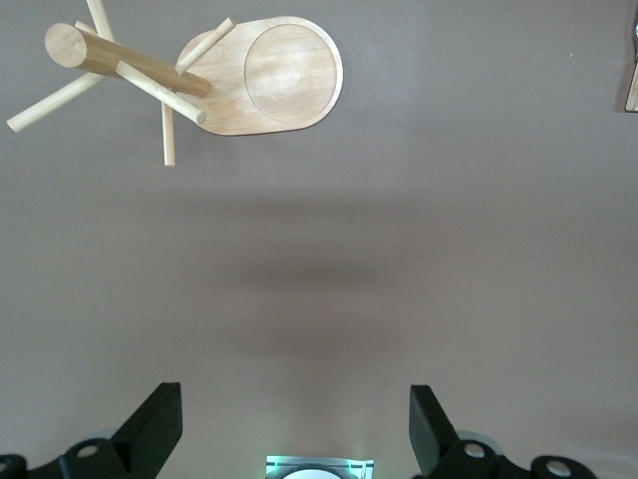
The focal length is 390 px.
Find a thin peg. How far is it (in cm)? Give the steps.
Pixel: (224, 29)
Opposite edges: (178, 70), (233, 21)
Size in the image = √((233 - 178)² + (70 - 21)²) = 74 px
True size ≈ 7.4 cm
Distance = focal length × true size / size in the image = 390 × 7.4 / 74 = 39.0 cm
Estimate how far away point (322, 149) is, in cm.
53.6
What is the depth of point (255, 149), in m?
0.54
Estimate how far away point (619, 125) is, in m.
0.53
